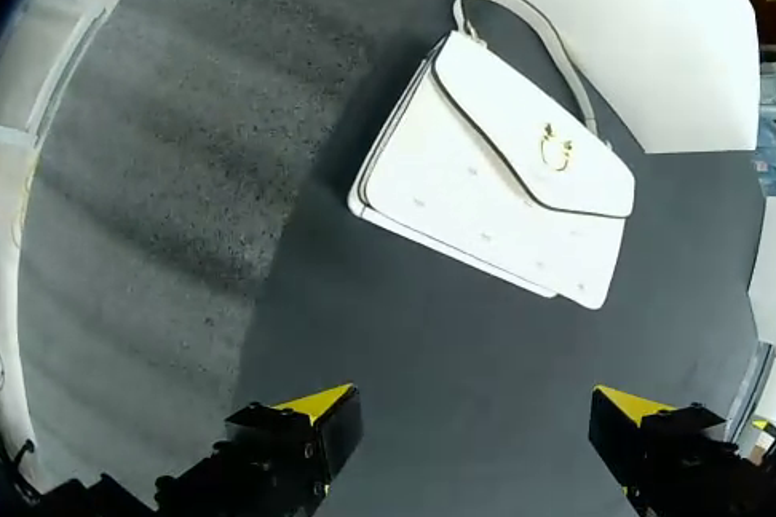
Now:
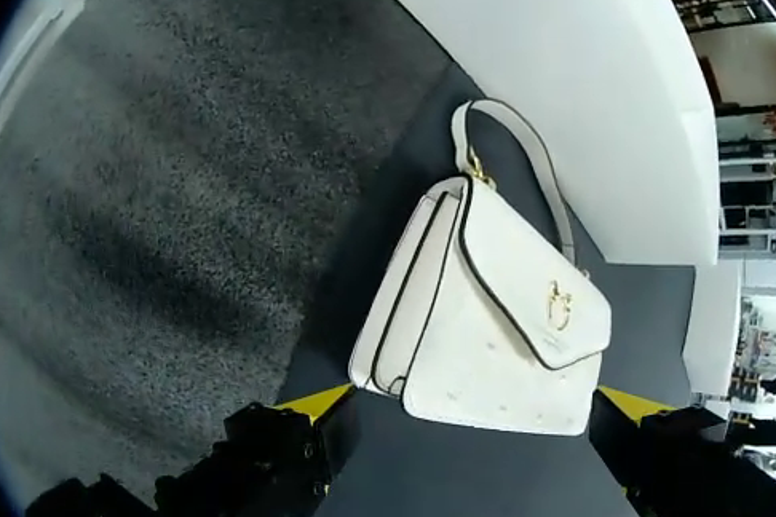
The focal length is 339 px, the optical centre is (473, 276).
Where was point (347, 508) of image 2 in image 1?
[342, 354]
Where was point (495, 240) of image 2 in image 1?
[472, 74]
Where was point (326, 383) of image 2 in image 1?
[329, 217]
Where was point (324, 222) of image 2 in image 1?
[335, 84]
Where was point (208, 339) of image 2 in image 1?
[232, 177]
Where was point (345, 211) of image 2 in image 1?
[354, 75]
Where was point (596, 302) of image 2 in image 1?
[612, 165]
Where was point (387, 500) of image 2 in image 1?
[384, 353]
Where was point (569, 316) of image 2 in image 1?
[568, 161]
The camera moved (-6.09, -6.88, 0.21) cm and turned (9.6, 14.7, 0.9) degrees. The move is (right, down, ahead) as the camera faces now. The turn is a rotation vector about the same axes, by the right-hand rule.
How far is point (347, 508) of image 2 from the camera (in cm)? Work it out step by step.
In image 1: (342, 354)
Lens distortion: too large to triangulate
Depth ≈ 18.6 cm
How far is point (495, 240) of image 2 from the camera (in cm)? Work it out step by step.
In image 1: (472, 74)
Lens distortion: too large to triangulate
Depth ≈ 18.4 cm
